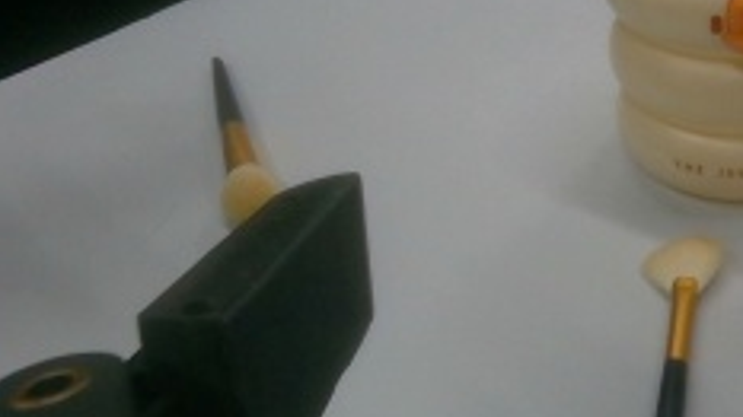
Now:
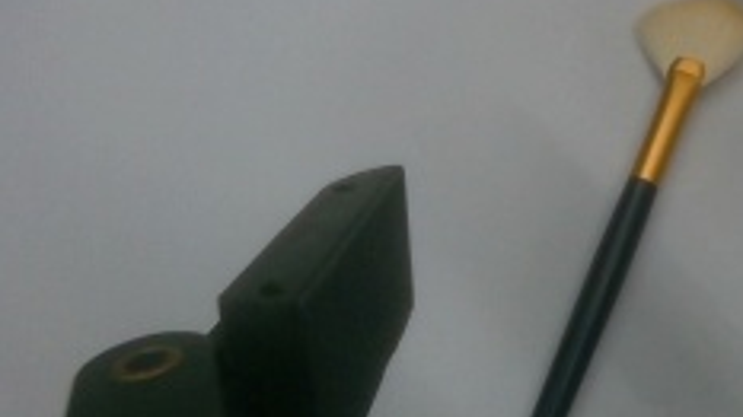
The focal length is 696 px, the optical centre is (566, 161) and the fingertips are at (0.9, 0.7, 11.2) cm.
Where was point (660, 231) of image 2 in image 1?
[700, 392]
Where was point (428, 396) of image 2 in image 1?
out of view
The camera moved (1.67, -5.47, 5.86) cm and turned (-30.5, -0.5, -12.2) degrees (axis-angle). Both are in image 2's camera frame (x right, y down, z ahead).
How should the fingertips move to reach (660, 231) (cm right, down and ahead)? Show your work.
Match in image 1: (700, 392)
Lens distortion: small
Without the rotation = (700, 392) rotated by (30.5, 0.5, 12.2) degrees = (690, 37)
Parallax in y = 37 - 231 = -194 px
Pixels from centre = 37 - 161 = -124 px
Depth = (focal length * move down - pixels from centre * move ahead) / parallax = (696 * (-5.47) - (-124) * 5.86) / (-194) = (-3807.12 - (-726.64)) / (-194) = -3080.48 / (-194) = 15.9 cm
Right of the camera = (x - centre x) * depth / focal length = (660 - 566) * 15.9 / 696 = 2.1 cm
Down from the camera = (y - centre y) * depth / focal length = (231 - 161) * 15.9 / 696 = 1.6 cm
From the fingertips = (right, down, depth) - fingertips = (2.1, 1.6, 15.9) - (0.9, 0.7, 11.2) = (1.2, 0.9, 4.7) cm
If I closed now, would that point be between the fingertips? no
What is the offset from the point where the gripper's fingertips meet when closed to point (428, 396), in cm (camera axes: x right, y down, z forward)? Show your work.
Match in image 1: out of view, so can't triangulate
Depth by eye: about 15.2 cm
Right of the camera = (x - centre x) * depth / focal length = (428 - 566) * 15.2 / 696 = -3.0 cm
Down from the camera = (y - centre y) * depth / focal length = (396 - 161) * 15.2 / 696 = 5.1 cm
From the fingertips = (right, down, depth) - fingertips = (-3.0, 5.1, 15.2) - (0.9, 0.7, 11.2) = (-3.9, 4.4, 4.0) cm
If I closed now, would that point be between the fingertips? no
